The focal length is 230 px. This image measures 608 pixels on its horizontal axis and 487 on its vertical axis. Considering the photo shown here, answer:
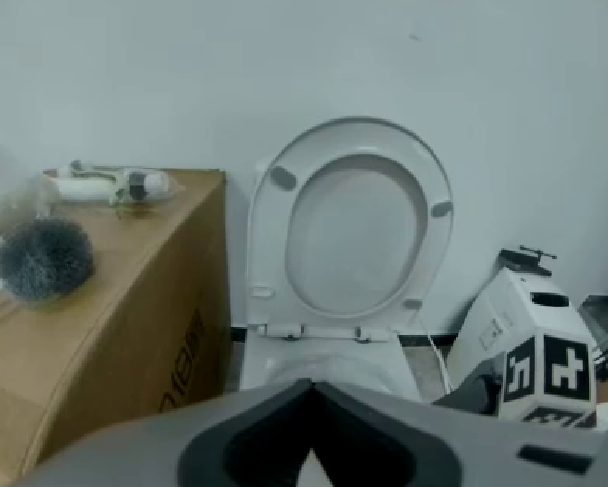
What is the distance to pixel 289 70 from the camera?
0.45 m

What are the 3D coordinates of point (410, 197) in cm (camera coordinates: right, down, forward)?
(17.6, -7.9, 36.9)

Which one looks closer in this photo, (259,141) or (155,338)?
(155,338)

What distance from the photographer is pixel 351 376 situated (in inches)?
19.42

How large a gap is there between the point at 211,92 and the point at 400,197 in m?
0.45

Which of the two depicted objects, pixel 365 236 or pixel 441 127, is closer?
pixel 365 236

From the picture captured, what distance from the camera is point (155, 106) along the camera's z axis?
458 millimetres

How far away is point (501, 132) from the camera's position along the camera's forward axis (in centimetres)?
50.9

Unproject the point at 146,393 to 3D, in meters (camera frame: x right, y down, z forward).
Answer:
(-0.195, 0.177, 0.222)

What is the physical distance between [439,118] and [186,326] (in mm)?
720

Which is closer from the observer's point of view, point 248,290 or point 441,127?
point 248,290

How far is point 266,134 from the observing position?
20.13 inches

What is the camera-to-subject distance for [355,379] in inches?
19.34

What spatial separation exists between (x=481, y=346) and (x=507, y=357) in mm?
705

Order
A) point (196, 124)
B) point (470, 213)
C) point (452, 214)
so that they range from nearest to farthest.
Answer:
point (452, 214) < point (196, 124) < point (470, 213)

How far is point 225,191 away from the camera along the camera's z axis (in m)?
0.56

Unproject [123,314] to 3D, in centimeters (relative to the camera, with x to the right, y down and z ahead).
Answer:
(-17.4, 6.4, 18.8)

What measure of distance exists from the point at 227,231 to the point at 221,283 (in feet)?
0.46

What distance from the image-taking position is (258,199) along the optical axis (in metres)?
0.34

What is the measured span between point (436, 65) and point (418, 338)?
40.40 inches

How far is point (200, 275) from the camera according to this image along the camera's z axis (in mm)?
437

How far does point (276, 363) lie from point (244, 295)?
1.115 ft

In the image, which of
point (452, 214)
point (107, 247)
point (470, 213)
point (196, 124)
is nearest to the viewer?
point (107, 247)
